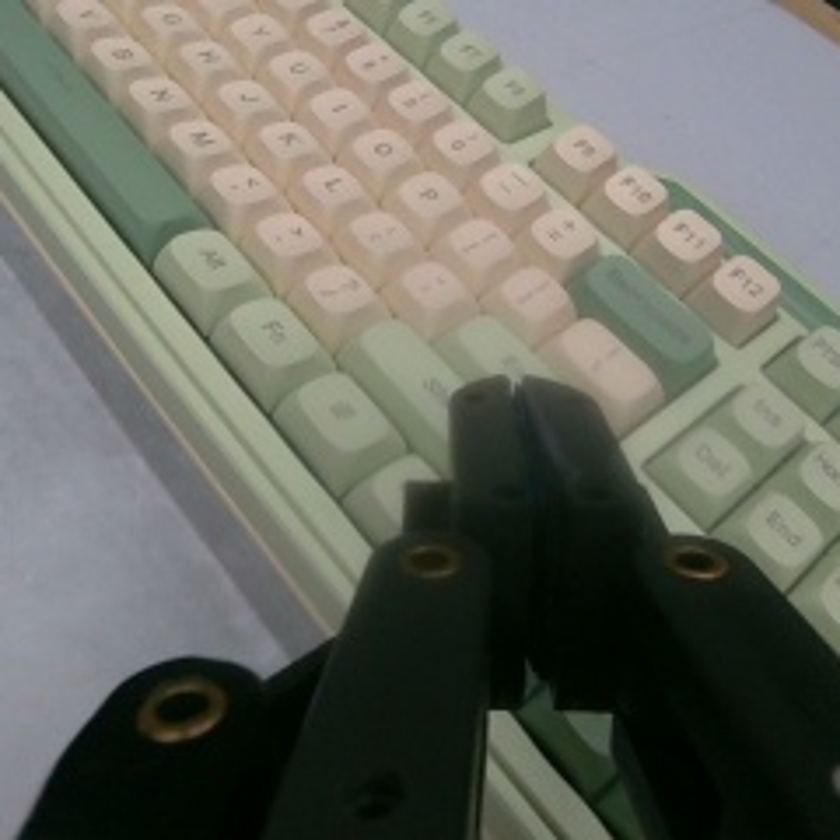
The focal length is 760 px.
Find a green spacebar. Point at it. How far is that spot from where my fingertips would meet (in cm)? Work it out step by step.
Where the fingertips would meet: pixel (513, 464), depth ≈ 11.2 cm
Green spacebar: pixel (138, 197), depth ≈ 16.9 cm
Forward = object depth - fingertip depth = 16.9 - 11.2 = 5.7 cm
Right of the fingertips ≈ -7.9 cm
Down from the fingertips ≈ -5.6 cm
Distance = sqrt(forward^2 + right^2 + down^2) = sqrt(5.7^2 + (-7.9)^2 + (-5.6)^2) = 11.2 cm
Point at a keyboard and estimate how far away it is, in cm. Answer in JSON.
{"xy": [344, 236], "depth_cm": 17.7}
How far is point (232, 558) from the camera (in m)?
0.157
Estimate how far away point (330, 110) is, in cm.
19.9
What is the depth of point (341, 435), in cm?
14.6
